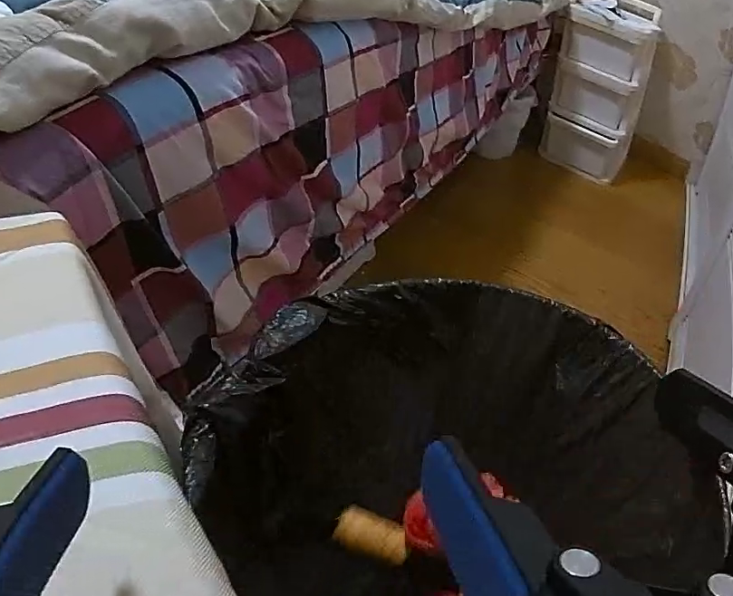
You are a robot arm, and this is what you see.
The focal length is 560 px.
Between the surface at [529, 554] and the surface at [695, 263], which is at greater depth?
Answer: surface at [695, 263]
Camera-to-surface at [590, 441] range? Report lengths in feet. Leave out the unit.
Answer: 1.0
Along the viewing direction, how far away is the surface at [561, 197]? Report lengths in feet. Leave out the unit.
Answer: 5.1
